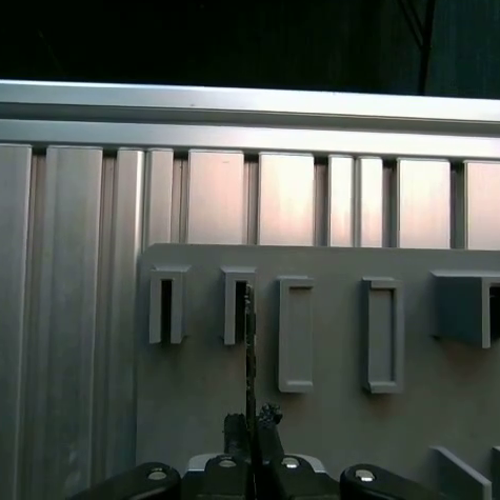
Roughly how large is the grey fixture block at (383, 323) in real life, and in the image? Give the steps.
True size ≈ 5.9 cm
Edge pixels: (383, 278), (383, 393)
Size in pixels = 393 − 278 = 115 px
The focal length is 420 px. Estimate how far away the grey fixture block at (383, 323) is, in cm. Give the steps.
Depth = focal length × true size / size in pixels = 420 × 5.9 / 115 = 21.5 cm
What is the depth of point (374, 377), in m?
0.21
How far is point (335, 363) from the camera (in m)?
0.22
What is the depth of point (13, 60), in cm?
105.0
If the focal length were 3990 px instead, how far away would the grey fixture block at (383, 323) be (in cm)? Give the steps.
Depth = focal length × true size / size in pixels = 3990 × 5.9 / 115 = 204.7 cm
